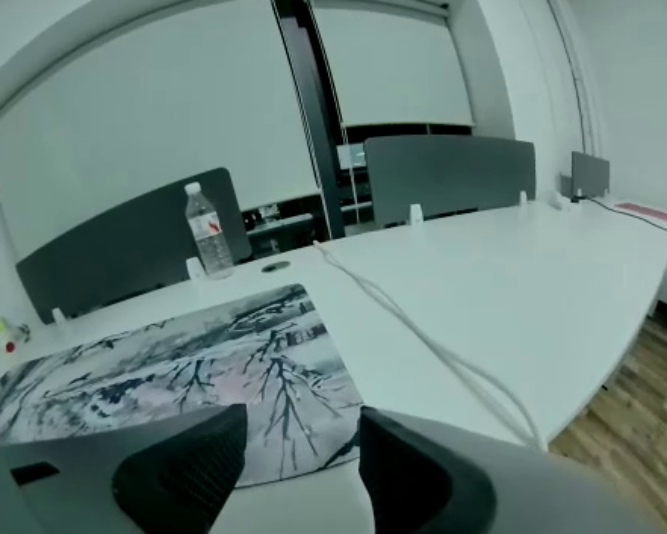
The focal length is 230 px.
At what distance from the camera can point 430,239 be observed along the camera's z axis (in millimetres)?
508

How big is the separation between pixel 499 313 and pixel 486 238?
307 millimetres

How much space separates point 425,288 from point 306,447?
0.24 meters

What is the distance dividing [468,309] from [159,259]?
664 millimetres

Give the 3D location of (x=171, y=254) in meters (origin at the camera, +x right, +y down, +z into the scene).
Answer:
(-0.418, -0.040, 0.510)

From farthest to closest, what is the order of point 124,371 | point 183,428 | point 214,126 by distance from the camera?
1. point 214,126
2. point 124,371
3. point 183,428

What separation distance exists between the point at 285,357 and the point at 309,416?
0.246 ft

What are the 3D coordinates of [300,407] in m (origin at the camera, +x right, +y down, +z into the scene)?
(-0.023, 0.106, 0.152)

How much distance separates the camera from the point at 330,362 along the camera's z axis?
0.20m

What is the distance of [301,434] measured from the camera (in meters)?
0.13

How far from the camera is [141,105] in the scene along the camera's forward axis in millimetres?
510

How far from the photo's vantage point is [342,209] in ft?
2.86

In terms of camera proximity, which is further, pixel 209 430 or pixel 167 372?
pixel 167 372

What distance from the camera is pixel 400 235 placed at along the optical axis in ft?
1.91

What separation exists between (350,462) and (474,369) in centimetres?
11.8

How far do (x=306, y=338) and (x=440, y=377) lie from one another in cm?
13.6

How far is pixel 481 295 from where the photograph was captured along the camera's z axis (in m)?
0.26

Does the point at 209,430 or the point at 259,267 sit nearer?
the point at 209,430

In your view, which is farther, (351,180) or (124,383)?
(351,180)

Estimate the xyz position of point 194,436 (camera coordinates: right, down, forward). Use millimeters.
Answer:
(-46, 57, 56)

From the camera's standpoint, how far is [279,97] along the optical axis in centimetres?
66.4

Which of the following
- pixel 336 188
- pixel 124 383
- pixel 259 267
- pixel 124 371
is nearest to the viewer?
pixel 124 383

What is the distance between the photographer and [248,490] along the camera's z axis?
0.09 m
